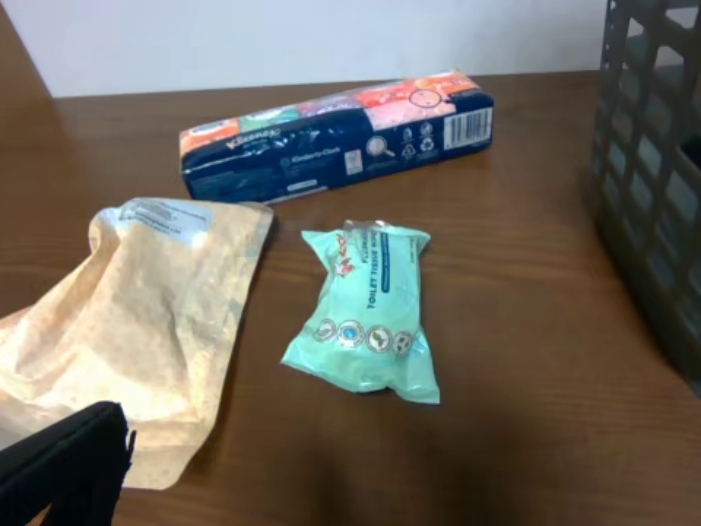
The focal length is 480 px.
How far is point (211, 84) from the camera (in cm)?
62.0
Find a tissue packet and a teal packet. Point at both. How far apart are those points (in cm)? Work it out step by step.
Tissue packet: at (286, 152), depth ≈ 38.4 cm
Teal packet: at (361, 348), depth ≈ 24.7 cm
Difference in the image plane ≈ 14.6 cm
Depth difference = 38.4 - 24.7 = 13.7 cm
Straight-line distance = sqrt(difference in the image plane^2 + depth difference^2) = sqrt(14.6^2 + 13.7^2) = 20.0 cm
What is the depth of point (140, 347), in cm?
26.3
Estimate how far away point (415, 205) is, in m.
0.391
